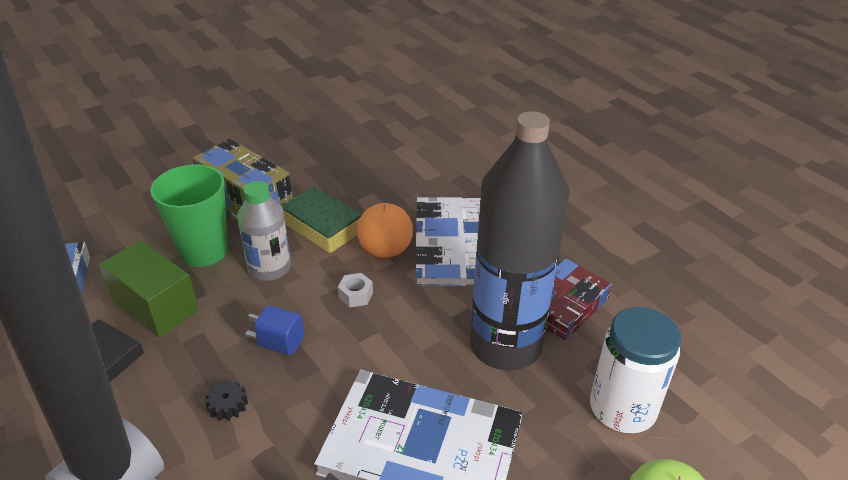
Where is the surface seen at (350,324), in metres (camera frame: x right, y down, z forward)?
(-0.091, 0.104, 0.917)

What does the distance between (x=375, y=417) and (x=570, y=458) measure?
0.21 m

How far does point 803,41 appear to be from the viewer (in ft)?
4.98

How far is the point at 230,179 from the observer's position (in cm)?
101.6

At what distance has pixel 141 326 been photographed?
911 mm

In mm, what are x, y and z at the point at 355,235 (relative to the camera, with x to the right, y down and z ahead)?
(-96, -6, 1040)

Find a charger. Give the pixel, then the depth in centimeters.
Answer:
[277, 330], 85.3 centimeters

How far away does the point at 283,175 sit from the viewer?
102.5cm

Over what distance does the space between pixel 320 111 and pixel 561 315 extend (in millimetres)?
615

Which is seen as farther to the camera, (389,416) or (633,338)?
(389,416)

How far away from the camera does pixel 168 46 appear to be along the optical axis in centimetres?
147.3

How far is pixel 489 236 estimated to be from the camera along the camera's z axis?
754mm

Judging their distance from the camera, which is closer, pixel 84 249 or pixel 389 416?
pixel 389 416

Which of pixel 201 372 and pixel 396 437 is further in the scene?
pixel 201 372

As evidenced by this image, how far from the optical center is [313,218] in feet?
3.35

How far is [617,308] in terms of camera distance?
0.94 metres

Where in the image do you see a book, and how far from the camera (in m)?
(417, 434), 0.775 m

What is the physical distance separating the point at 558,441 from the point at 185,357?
438mm

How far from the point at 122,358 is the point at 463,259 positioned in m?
0.43
